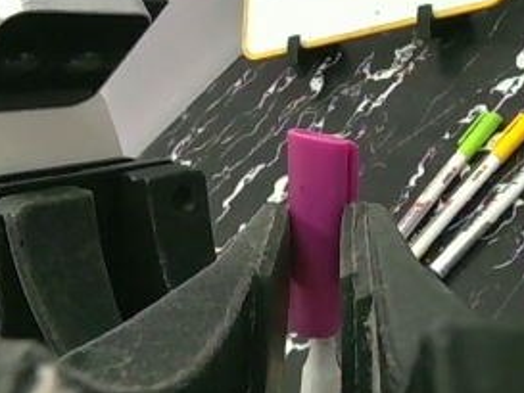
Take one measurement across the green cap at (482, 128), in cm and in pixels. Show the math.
Real size ≈ 3.7 cm
Endpoints: (463, 152), (495, 113)
Size in the image = √((495 − 463)² + (152 − 113)²) = 50 px
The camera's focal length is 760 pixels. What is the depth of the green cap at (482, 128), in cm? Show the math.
Depth = focal length × real size ÷ size in the image = 760 × 3.7 ÷ 50 = 56.2 cm
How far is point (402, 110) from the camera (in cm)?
61.9
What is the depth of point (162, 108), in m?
0.849
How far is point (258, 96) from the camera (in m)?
0.767
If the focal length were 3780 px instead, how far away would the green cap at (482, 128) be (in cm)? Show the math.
Depth = focal length × real size ÷ size in the image = 3780 × 3.7 ÷ 50 = 279.7 cm
